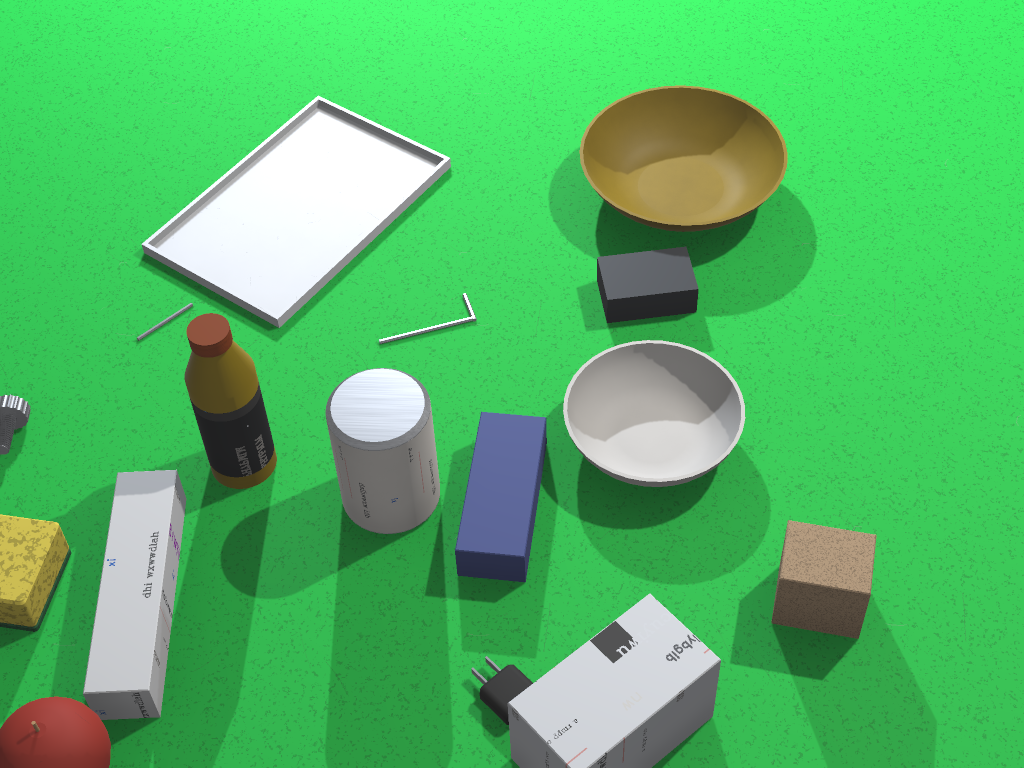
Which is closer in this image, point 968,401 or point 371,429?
point 371,429

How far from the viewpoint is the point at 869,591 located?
1.041 meters

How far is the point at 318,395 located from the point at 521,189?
28.4 centimetres

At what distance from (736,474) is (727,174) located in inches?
12.87

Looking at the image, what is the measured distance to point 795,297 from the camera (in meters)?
1.293

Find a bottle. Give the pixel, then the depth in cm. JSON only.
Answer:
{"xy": [228, 405], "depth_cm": 110.8}

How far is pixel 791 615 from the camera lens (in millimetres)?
1081

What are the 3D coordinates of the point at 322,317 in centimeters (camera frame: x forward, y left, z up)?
(129.4, 15.7, 5.5)

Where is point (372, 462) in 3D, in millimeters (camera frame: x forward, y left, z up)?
(1081, 97, -54)

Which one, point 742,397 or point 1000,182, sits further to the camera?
point 1000,182

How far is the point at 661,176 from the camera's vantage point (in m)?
1.385

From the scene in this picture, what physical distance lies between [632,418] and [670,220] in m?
0.221

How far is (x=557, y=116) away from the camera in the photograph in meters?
1.447

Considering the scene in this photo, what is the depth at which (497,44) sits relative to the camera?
4.978 feet

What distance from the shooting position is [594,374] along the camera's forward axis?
3.978ft

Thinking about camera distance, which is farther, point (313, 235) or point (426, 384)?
point (313, 235)

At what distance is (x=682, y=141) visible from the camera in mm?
1407

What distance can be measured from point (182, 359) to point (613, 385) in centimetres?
35.2

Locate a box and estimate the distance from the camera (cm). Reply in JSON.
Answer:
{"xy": [136, 597], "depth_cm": 108.0}
